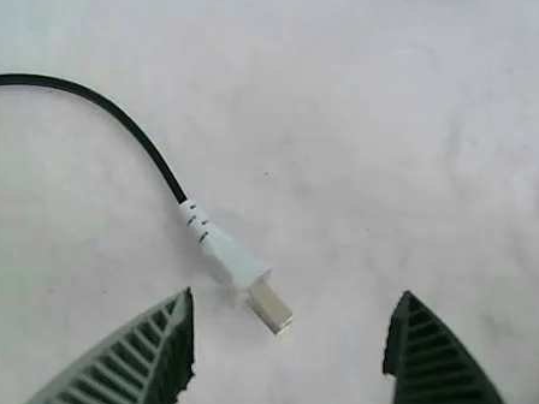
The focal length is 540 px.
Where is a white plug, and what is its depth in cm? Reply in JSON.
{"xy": [247, 272], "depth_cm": 16.6}
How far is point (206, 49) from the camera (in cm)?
20.1
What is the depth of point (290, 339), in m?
0.181
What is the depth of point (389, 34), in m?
0.198
